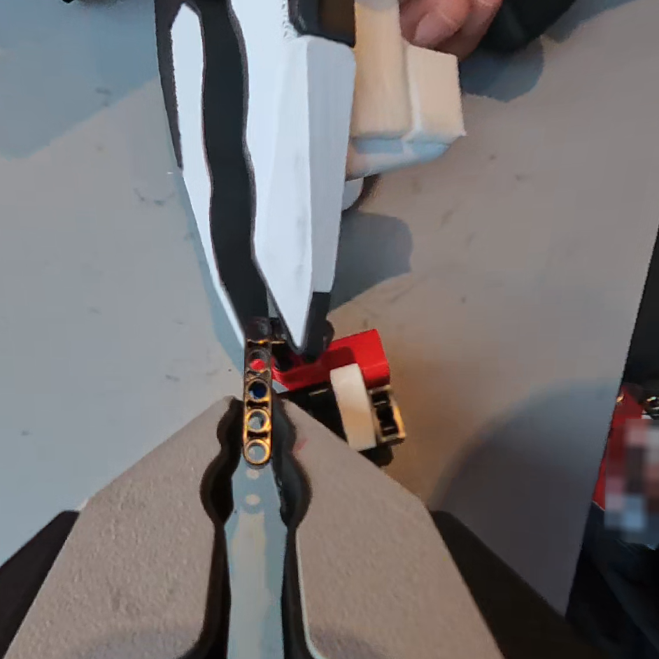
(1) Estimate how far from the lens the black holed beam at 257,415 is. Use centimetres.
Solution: Close to 13.8 cm.
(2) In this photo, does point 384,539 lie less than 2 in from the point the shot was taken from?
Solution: No
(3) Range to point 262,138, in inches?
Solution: Depth: 5.5 in.
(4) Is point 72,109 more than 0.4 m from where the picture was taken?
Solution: No
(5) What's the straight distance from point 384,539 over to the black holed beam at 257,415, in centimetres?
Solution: It comes to 6.0 cm.
